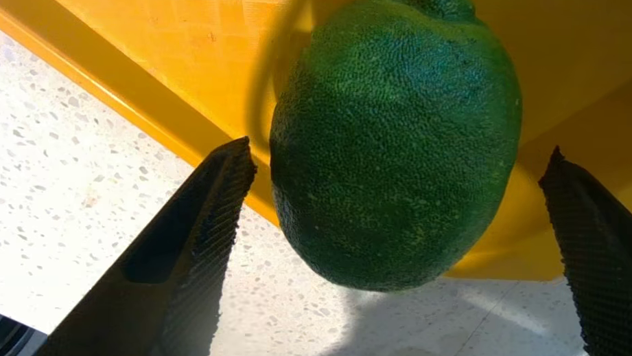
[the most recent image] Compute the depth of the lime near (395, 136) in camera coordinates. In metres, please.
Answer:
About 0.086 m
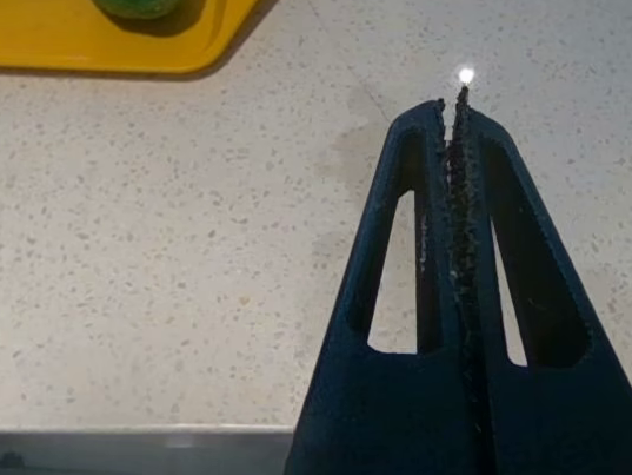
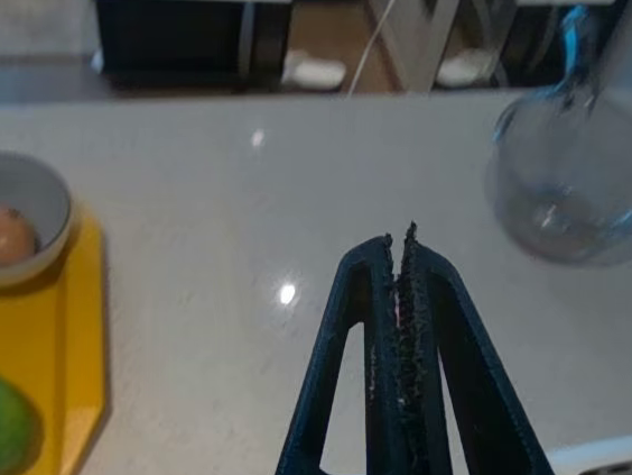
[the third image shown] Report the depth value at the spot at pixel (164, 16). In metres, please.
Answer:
About 1.939 m
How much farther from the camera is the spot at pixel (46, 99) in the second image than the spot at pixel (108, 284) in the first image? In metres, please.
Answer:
0.329 m
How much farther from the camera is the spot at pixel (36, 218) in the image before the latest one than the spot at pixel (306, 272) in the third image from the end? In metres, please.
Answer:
0.173 m
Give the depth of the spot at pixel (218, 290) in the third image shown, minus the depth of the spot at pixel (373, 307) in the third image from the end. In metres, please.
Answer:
0.379 m
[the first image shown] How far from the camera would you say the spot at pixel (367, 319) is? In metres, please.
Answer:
About 0.226 m
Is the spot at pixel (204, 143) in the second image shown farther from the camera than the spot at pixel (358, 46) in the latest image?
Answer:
No
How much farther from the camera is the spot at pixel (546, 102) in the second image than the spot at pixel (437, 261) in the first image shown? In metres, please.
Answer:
0.298 m
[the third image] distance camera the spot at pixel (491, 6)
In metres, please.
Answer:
About 2.097 m
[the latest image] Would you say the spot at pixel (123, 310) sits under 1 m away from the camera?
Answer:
Yes
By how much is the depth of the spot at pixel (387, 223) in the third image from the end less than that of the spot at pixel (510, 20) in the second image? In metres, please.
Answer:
0.330 m
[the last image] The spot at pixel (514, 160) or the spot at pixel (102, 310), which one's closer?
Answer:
The spot at pixel (102, 310)
